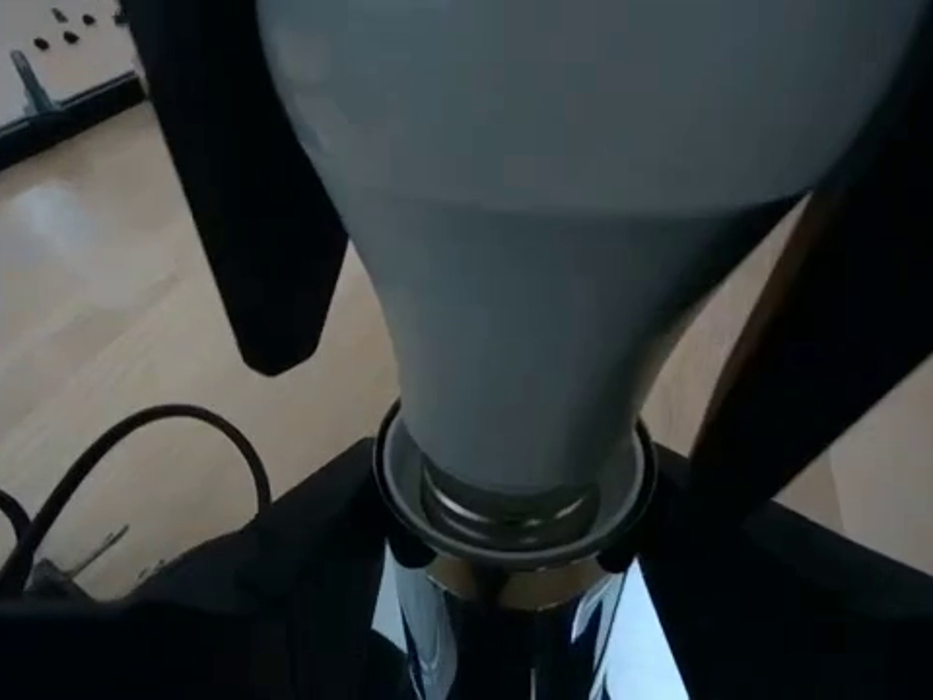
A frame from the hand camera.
[INFO] the shiny chrome socket post @ (508, 582) distance (gripper tips): 2.8 cm.
